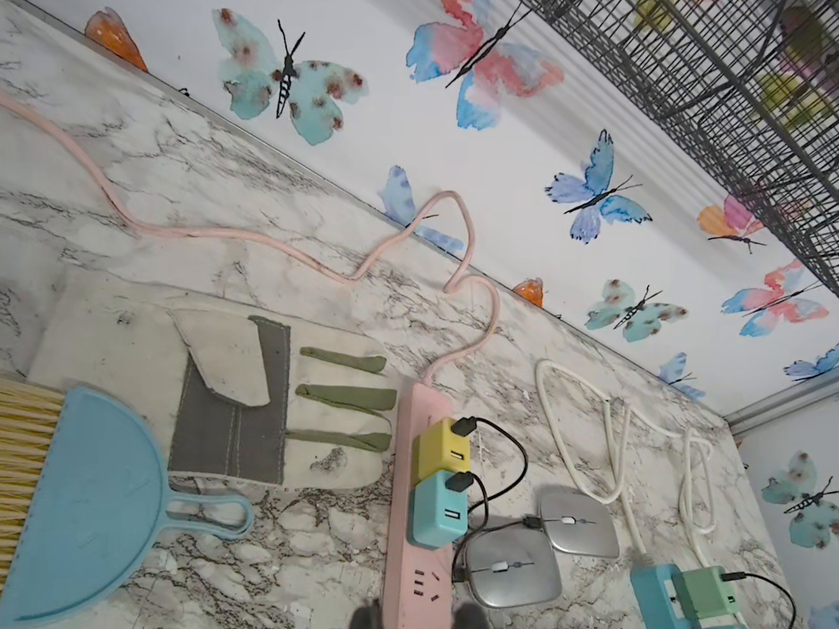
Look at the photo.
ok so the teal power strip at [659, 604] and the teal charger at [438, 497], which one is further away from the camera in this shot I think the teal power strip.
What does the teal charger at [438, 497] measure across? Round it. My estimate is 4 centimetres.
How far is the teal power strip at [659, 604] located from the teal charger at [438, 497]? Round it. About 32 centimetres.
